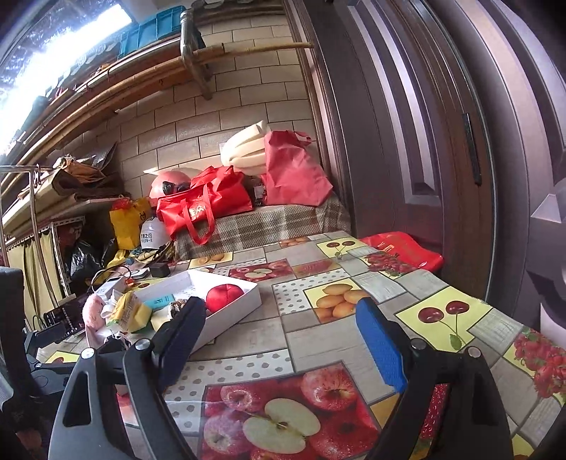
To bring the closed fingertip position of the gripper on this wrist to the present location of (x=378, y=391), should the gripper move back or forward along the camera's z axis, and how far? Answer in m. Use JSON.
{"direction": "forward", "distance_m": 0.029}

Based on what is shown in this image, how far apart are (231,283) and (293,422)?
0.304 meters

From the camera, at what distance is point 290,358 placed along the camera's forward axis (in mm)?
238

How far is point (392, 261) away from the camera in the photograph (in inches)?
17.06

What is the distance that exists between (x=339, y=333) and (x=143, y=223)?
106.9 centimetres

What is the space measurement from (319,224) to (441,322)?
637 mm

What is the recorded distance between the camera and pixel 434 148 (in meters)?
0.500

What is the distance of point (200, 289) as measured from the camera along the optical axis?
1.580 ft

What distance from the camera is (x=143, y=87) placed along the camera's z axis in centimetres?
70.1

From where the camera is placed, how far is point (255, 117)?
1.089 m

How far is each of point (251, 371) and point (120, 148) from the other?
1473 millimetres

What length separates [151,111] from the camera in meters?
1.006

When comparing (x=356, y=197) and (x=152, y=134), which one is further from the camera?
(x=152, y=134)

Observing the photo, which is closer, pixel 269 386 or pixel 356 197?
pixel 269 386

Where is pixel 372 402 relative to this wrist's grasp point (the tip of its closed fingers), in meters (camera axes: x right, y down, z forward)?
(0.084, 0.113, 0.018)

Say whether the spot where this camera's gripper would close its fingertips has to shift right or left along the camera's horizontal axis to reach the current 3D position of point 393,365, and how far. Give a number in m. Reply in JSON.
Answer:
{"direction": "right", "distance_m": 0.042}

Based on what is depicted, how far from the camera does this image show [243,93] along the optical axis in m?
1.052

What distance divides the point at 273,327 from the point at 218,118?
1173 mm

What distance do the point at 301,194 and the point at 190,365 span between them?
0.693 metres

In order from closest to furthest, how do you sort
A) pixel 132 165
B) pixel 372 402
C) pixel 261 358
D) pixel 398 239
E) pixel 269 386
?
1. pixel 372 402
2. pixel 269 386
3. pixel 261 358
4. pixel 398 239
5. pixel 132 165

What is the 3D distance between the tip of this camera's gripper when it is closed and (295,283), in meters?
0.326

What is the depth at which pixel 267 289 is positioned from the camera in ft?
1.434

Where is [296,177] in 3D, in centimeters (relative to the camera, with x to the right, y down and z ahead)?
(6.2, -24.1, 81.4)

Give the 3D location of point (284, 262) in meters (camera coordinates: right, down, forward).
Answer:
(0.012, 0.060, 0.581)

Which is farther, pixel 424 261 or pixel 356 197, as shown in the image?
pixel 356 197

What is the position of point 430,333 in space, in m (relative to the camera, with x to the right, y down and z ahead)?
(0.188, 0.117, 0.208)

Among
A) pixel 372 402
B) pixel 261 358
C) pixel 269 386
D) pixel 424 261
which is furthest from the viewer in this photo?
pixel 424 261
